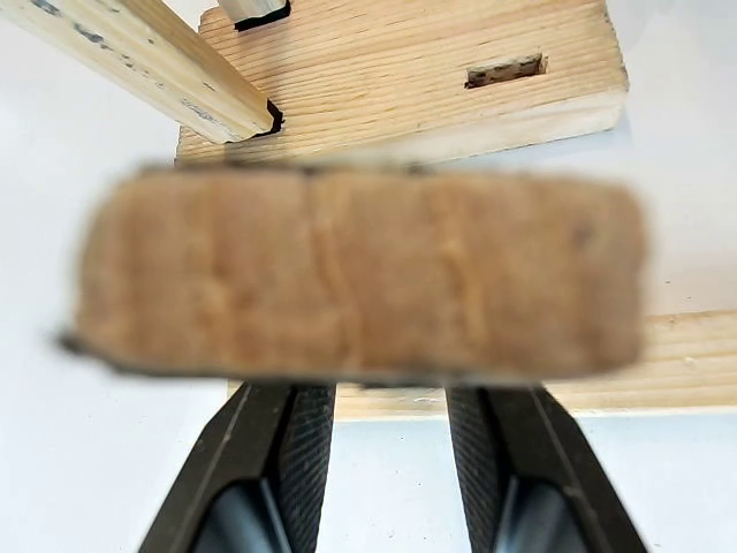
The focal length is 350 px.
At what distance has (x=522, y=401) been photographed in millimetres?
65

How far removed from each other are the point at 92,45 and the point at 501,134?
6.60 inches

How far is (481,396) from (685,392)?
114mm

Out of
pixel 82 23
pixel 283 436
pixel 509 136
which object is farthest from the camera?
pixel 509 136

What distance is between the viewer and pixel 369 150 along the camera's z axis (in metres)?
0.173

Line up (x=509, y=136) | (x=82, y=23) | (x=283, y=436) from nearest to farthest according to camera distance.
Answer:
(x=283, y=436) < (x=82, y=23) < (x=509, y=136)

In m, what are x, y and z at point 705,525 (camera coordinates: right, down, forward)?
(0.119, 0.082, 0.123)

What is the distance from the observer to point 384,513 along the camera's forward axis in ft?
0.485

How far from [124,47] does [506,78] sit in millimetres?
156

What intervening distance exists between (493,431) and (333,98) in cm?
18.2

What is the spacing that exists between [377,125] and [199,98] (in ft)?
0.263

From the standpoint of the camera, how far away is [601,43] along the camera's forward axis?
0.501 ft

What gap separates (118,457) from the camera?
0.645ft

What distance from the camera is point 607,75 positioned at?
149 mm

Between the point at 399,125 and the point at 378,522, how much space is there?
0.590ft

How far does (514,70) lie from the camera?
0.162 metres

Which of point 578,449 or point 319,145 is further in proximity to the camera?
point 319,145

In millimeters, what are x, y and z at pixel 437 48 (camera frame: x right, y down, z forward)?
(30, -125, 175)

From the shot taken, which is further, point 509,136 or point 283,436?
point 509,136

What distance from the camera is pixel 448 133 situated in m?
0.165

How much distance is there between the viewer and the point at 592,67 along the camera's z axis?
15.1 centimetres

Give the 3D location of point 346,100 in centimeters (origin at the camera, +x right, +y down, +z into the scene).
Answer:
(-1.6, -10.2, 18.1)

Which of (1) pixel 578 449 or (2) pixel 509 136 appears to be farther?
(2) pixel 509 136
